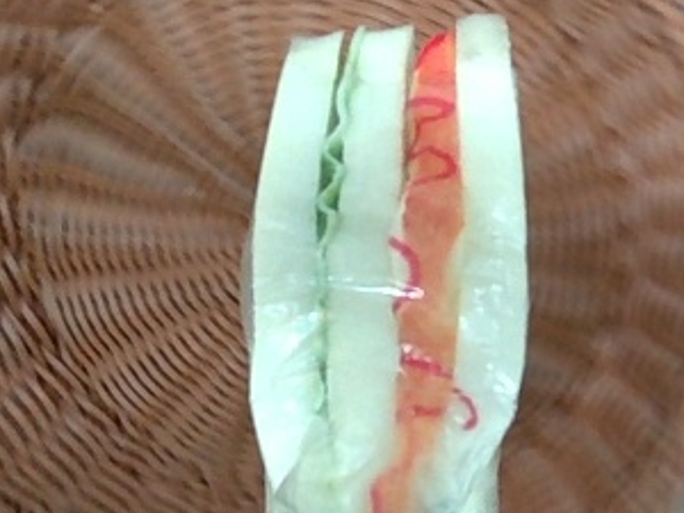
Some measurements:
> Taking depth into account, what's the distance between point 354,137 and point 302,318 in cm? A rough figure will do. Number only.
3
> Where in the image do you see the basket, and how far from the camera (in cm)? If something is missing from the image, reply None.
28,188, 33 centimetres
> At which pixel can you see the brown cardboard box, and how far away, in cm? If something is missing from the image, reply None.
None
